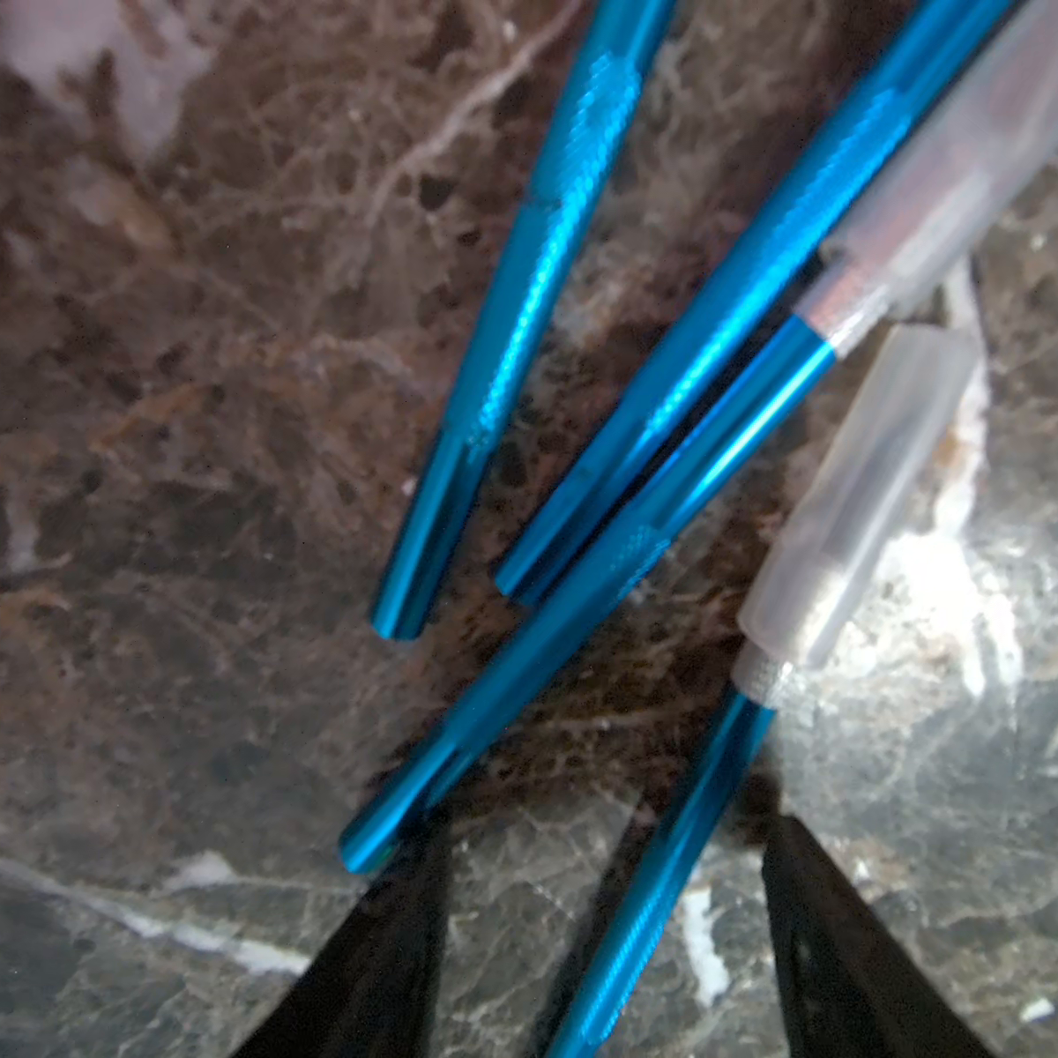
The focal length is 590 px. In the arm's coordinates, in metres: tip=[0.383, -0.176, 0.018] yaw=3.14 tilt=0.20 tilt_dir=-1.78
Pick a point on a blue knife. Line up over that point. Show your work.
Blue knife: at (658, 878)
Going straight down, the gripper lands at: (605, 832)
Error right in the image ~ 0.008 m
Error up in the image ~ -0.002 m
Image right, in the arm's axes = (cos(yaw), sin(yaw)) = (cos(3.14), sin(3.14)) = (-1.000, 0.002)
Image up, in the arm's axes = (-sin(yaw), cos(yaw)) = (-0.002, -1.000)
Move = error right * image right + error up * image up = 0.008 * (-1.000, 0.002) + (-0.002) * (-0.002, -1.000) = (-0.008, 0.002) m
Target = tip + move = (0.383, -0.176) + (-0.008, 0.002) = (0.375, -0.174) m
Distance to move = sqrt((-0.008)**2 + 0.002**2) = 0.008 m
Lined up to begin with (within 0.02 m)? 0.008 < 0.02, so yes
